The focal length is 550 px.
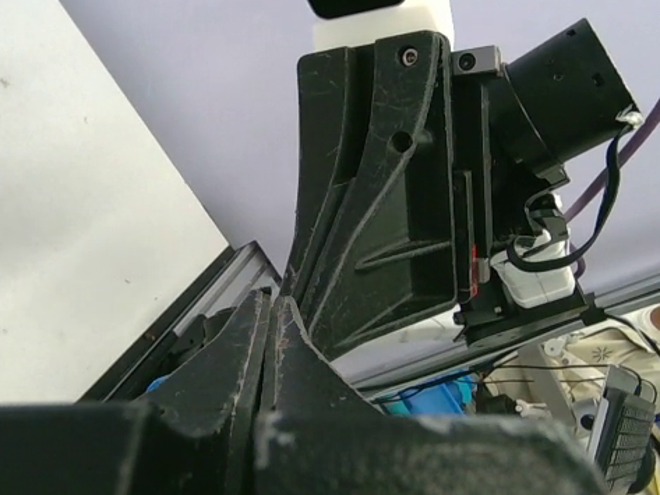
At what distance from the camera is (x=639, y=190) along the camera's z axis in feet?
2.271

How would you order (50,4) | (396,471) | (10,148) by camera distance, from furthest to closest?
(50,4)
(10,148)
(396,471)

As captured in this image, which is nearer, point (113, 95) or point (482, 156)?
point (482, 156)

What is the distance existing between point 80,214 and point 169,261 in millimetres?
131

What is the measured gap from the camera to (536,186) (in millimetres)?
312

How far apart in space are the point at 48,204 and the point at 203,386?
562mm

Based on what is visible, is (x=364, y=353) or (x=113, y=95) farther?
(x=364, y=353)

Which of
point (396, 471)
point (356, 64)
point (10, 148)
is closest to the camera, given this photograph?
point (396, 471)

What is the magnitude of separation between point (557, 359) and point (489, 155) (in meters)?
0.698

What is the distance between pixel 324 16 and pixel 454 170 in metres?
0.089

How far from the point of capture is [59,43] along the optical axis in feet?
2.233

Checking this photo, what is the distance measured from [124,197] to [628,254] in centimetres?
64.5

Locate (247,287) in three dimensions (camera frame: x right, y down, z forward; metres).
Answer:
(-0.122, 0.059, 0.805)

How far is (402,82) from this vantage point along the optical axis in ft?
0.632

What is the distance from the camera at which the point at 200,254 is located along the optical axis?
2.457 ft

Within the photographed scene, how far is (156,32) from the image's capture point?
0.753 metres

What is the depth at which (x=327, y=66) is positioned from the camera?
207 millimetres

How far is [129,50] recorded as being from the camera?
2.528ft

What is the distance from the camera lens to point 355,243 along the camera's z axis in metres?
0.172

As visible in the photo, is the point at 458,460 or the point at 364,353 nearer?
the point at 458,460

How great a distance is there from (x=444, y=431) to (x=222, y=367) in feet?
0.211

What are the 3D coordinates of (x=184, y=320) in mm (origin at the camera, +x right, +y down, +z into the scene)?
(-180, 90, 669)

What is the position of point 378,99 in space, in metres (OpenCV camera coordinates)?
(0.017, -0.052, 0.195)
